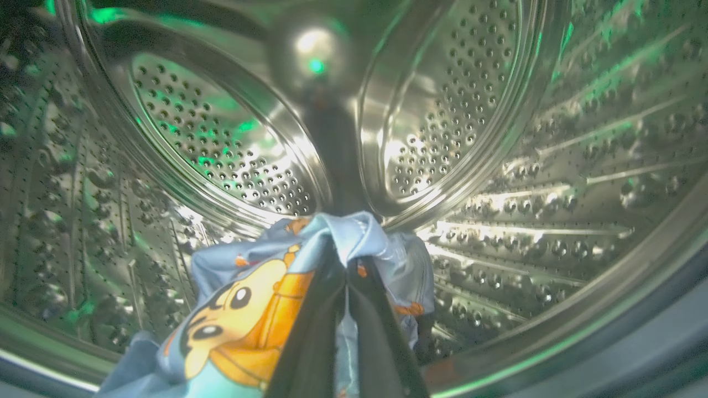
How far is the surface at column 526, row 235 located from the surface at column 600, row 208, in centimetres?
6.3 cm
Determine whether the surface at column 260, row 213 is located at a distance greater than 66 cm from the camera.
no
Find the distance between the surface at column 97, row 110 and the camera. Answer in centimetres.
The surface at column 97, row 110 sits about 28.4 cm away.
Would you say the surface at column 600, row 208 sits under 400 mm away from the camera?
yes
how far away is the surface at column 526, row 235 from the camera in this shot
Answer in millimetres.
258 mm or so.
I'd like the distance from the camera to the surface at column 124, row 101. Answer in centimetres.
It's roughly 30.2 cm from the lens.
